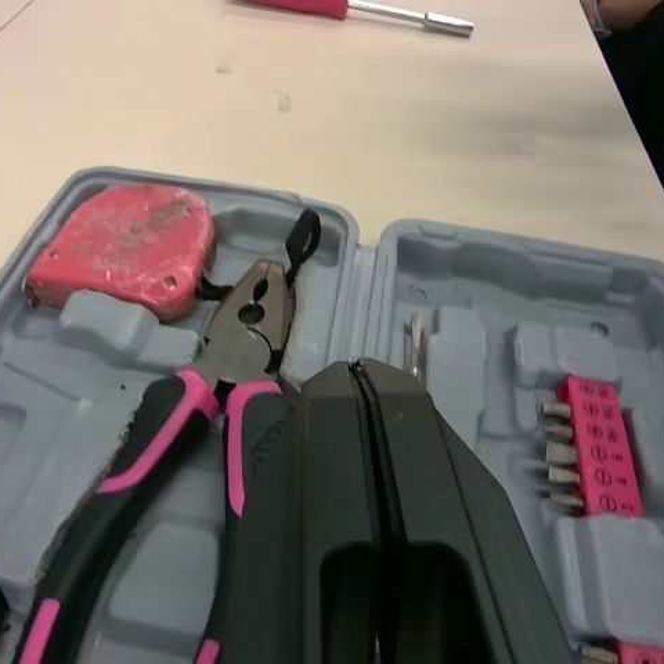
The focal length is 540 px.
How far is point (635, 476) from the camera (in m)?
0.163
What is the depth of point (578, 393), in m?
0.173
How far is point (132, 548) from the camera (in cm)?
14.4
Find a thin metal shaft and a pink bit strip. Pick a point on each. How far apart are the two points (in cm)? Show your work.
Thin metal shaft: pixel (429, 20), depth ≈ 38.1 cm
Pink bit strip: pixel (198, 397), depth ≈ 16.1 cm
Gap in the image plane ≈ 27.1 cm
Depth gap = 38.1 - 16.1 = 22.0 cm
Straight-line distance = sqrt(gap in the image plane^2 + depth gap^2) = sqrt(27.1^2 + 22.0^2) = 34.9 cm
